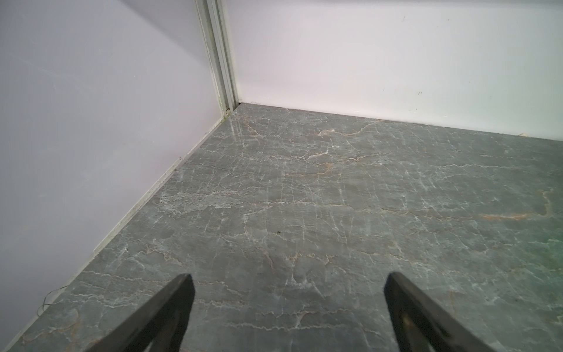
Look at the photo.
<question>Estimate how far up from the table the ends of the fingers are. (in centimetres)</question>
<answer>9.7 cm</answer>
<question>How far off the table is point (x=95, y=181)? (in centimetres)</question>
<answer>3.1 cm</answer>
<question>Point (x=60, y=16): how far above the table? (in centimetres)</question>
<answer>17.8 cm</answer>
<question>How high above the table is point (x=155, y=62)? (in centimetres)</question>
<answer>11.6 cm</answer>
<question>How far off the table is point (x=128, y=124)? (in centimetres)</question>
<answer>6.5 cm</answer>
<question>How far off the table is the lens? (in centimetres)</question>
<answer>19.9 cm</answer>
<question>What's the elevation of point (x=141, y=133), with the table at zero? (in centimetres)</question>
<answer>4.6 cm</answer>
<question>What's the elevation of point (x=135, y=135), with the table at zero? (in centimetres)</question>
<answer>4.9 cm</answer>
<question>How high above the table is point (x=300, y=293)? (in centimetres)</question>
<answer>0.0 cm</answer>
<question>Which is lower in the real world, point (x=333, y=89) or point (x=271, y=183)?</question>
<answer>Point (x=271, y=183)</answer>
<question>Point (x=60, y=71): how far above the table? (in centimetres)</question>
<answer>13.9 cm</answer>
